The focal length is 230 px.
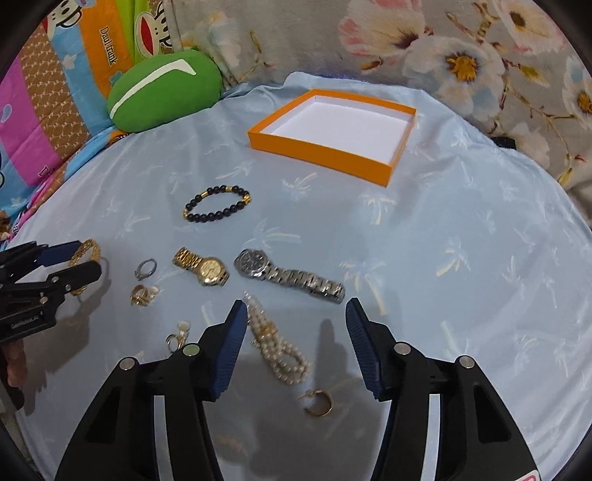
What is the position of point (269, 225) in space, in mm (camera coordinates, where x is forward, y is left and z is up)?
(210, 26, 21)

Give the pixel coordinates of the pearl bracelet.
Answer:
(278, 344)

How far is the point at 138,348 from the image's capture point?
0.132 metres

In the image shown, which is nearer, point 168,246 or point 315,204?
point 168,246

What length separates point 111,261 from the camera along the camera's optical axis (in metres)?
0.185

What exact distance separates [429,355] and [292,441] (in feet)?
0.351

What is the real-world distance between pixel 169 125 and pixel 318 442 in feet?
2.014

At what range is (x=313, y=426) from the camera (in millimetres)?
106

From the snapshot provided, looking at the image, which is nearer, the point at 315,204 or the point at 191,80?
the point at 315,204

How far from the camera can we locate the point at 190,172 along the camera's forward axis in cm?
28.0

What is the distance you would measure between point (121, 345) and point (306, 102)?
46.5cm

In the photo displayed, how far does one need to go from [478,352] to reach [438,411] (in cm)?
5.9

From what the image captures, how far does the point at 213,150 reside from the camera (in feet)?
1.034

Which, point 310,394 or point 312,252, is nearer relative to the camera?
point 310,394

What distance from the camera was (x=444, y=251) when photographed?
0.607 feet

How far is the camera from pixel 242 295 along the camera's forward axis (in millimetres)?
165

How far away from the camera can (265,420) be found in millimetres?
108

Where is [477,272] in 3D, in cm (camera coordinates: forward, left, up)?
(16.8, -17.1, -2.2)
